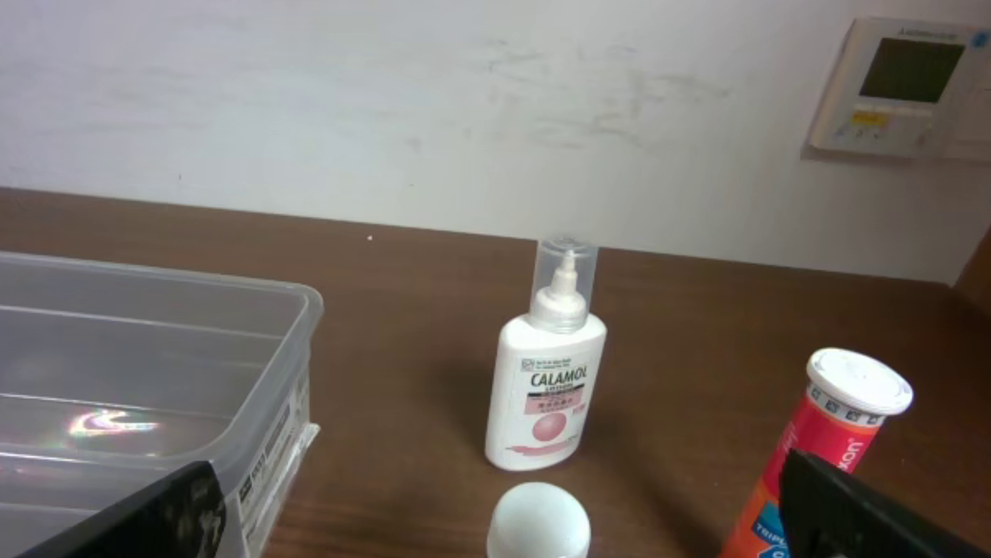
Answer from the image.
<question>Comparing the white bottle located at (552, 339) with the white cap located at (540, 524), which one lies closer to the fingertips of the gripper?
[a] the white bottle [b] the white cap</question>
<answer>b</answer>
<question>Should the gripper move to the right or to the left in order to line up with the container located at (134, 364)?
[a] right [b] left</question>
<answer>b</answer>
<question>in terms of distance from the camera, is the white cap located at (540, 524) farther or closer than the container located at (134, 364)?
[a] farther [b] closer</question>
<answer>b</answer>
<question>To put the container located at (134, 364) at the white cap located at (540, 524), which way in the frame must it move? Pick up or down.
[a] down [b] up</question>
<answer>a</answer>
